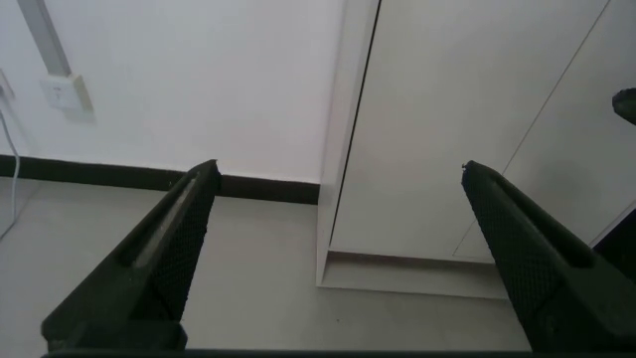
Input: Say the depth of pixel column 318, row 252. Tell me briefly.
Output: About 732 mm from the camera.
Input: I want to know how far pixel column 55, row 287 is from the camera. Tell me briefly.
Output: 683 mm.
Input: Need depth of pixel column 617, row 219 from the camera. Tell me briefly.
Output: Maybe 603 mm.
